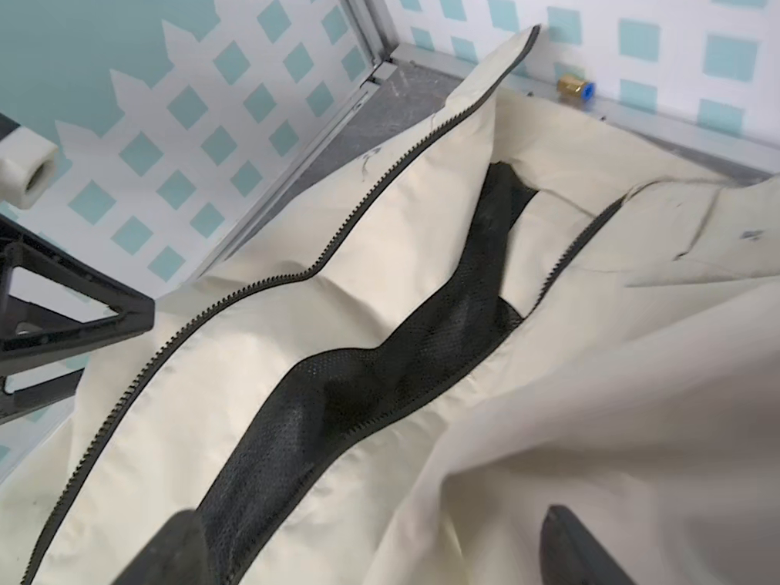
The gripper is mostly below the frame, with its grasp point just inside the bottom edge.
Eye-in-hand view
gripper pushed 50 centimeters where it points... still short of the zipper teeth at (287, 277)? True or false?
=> false
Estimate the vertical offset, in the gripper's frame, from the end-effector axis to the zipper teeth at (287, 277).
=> down 7.8 centimeters
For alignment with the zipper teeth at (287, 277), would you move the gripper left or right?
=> left
